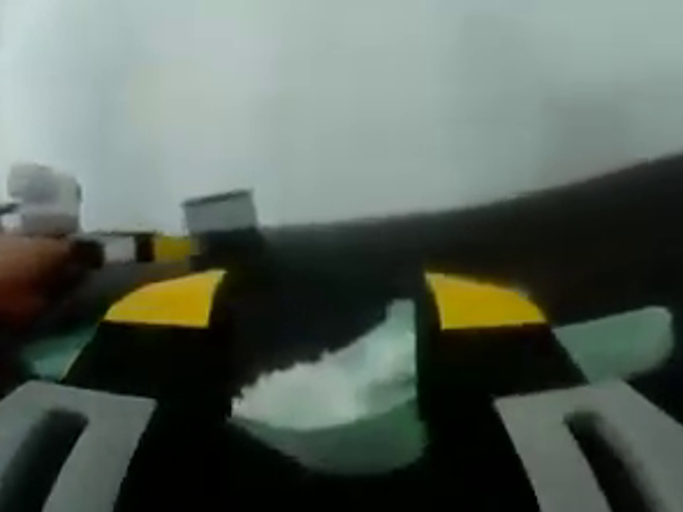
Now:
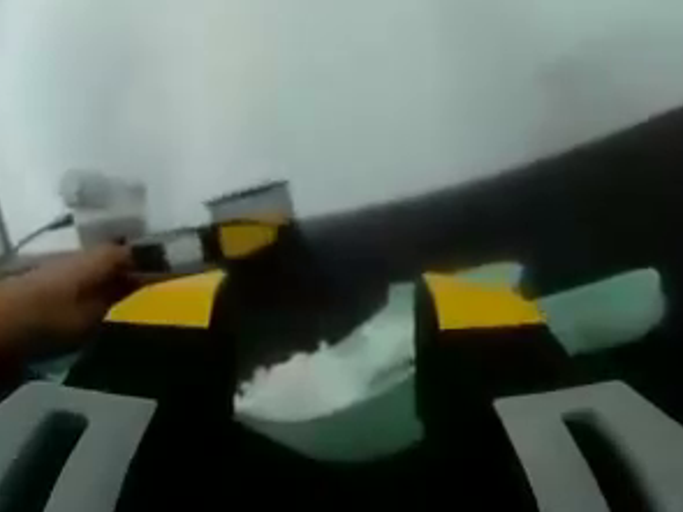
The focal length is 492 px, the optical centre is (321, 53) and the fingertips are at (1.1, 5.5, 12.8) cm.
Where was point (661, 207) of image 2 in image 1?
[667, 248]
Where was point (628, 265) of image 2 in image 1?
[638, 302]
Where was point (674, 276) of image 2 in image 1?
out of view
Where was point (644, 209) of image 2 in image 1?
[651, 249]
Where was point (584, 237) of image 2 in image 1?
[589, 270]
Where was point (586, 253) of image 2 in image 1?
[593, 287]
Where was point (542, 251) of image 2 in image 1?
[547, 282]
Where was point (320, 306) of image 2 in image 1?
[315, 316]
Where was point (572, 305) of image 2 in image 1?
[582, 337]
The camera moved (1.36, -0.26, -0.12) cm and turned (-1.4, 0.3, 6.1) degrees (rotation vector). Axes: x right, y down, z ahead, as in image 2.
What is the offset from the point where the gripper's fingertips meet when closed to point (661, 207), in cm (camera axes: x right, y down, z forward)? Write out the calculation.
Same point in image 1: (667, 248)
Lens distortion: too large to triangulate
Depth ≈ 24.4 cm
Right of the camera ≈ 21.4 cm
Down from the camera ≈ 9.7 cm
From the fingertips = (right, down, depth) − fingertips = (21.4, 9.7, 24.4) − (1.1, 5.5, 12.8) = (20.3, 4.2, 11.6) cm
Would closing now pinch that exact spot? no
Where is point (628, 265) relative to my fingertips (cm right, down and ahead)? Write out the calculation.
Same point in image 1: (638, 302)
Lens distortion: too large to triangulate
Depth ≈ 19.9 cm
Right of the camera ≈ 15.8 cm
Down from the camera ≈ 10.9 cm
From the fingertips = (right, down, depth) − fingertips = (15.8, 10.9, 19.9) − (1.1, 5.5, 12.8) = (14.7, 5.4, 7.1) cm
Would closing now pinch that exact spot? no
